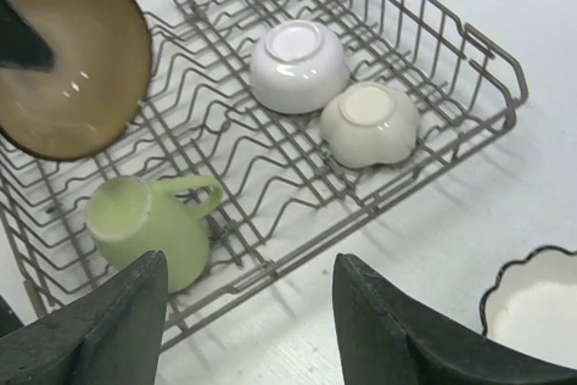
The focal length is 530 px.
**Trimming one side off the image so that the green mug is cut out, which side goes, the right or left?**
left

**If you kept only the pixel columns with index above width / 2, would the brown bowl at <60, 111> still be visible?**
no

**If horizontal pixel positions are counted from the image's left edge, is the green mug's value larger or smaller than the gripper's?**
smaller

